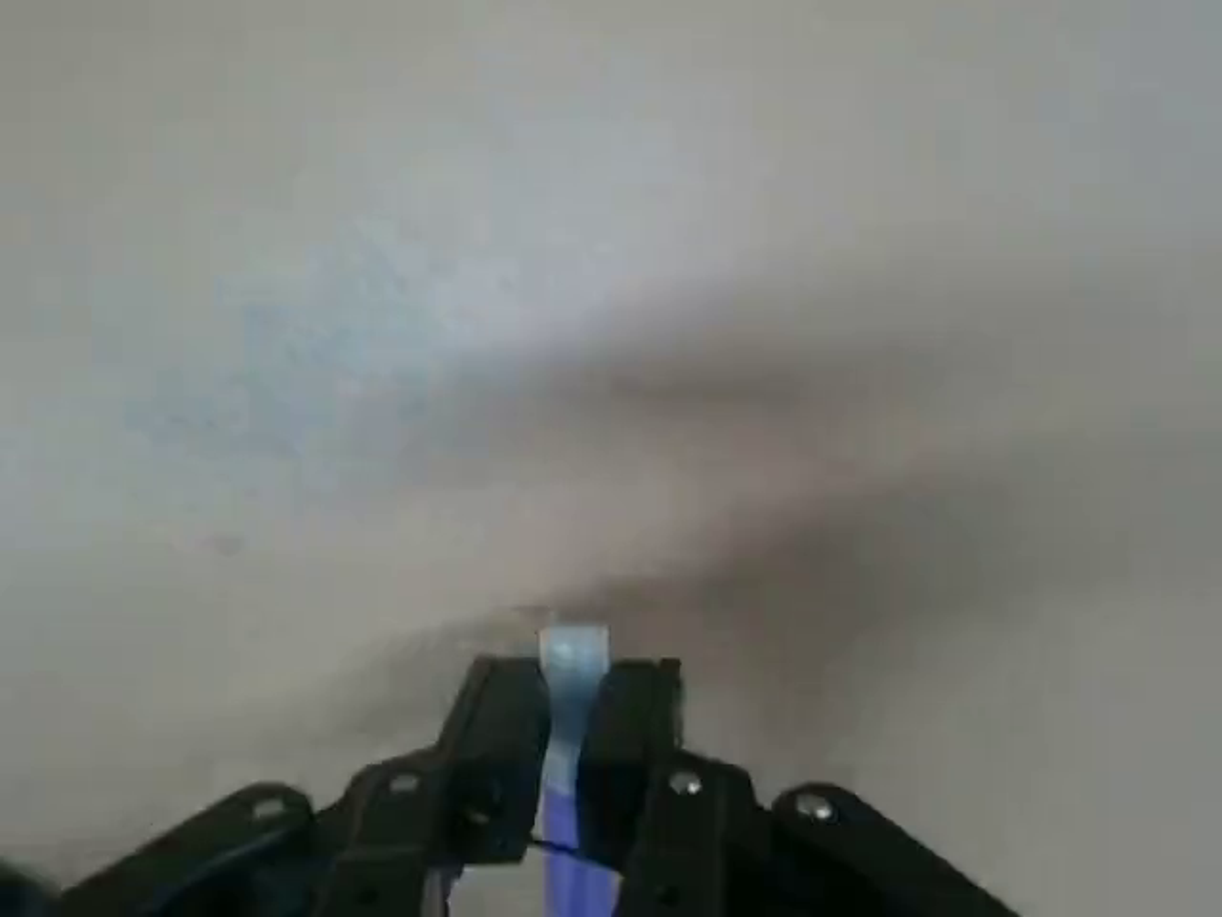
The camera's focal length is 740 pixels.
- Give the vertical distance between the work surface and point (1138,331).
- approx. 0.0 cm
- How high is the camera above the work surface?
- approx. 19.8 cm
